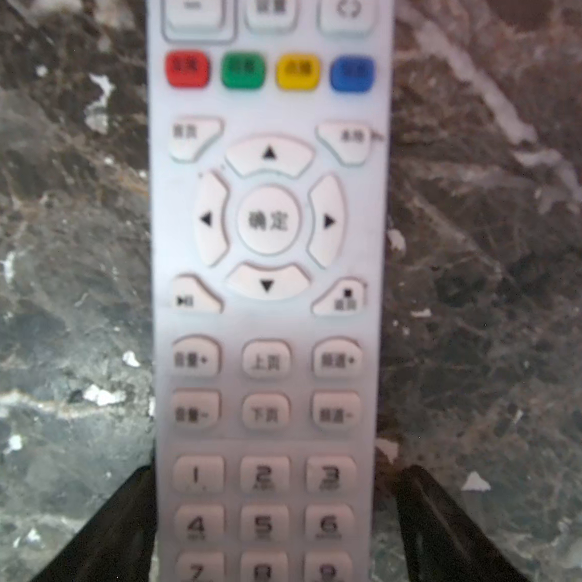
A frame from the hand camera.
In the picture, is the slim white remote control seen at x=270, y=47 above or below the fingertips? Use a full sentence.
The slim white remote control seen at x=270, y=47 appears above the fingertips in the picture.
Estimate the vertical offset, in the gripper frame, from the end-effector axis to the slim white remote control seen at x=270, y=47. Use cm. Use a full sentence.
In the end effector's frame, the vertical correction needed to align with the slim white remote control seen at x=270, y=47 is 9.7 cm up.
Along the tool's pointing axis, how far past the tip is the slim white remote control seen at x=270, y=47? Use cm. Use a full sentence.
The approach depth from the fingertips to the slim white remote control seen at x=270, y=47 is about 1.6 cm.
